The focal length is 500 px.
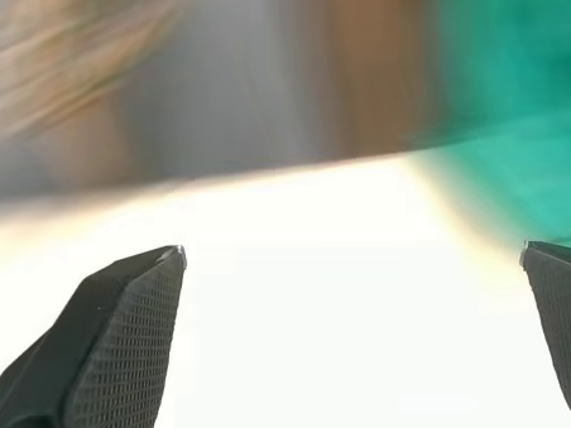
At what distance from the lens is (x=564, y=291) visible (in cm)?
8.6

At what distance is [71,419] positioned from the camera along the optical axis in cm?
6.0

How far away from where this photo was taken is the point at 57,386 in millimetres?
61

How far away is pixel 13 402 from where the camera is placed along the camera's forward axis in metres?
0.060

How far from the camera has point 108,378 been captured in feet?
0.225

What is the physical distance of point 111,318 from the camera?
0.233ft

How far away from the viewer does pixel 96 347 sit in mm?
66

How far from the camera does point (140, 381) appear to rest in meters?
0.078

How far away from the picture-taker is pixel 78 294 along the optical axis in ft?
0.252
